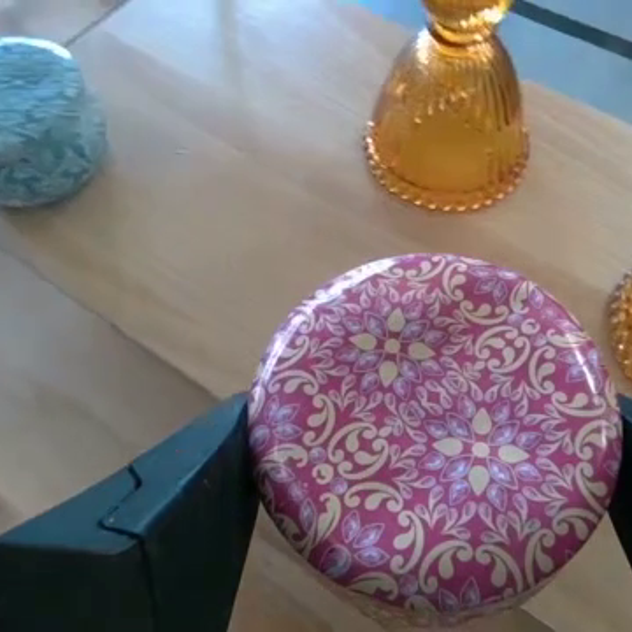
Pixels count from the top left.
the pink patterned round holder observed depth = 0.086 m
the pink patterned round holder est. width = 0.057 m
